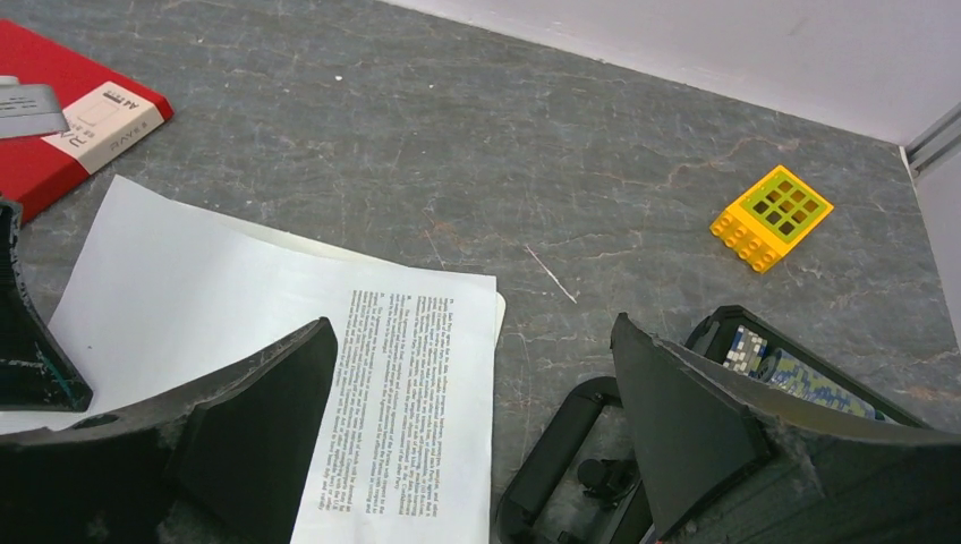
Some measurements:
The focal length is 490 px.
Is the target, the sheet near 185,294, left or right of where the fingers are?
Looks like left.
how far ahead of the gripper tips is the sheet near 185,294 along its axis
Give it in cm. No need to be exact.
Still 14 cm.
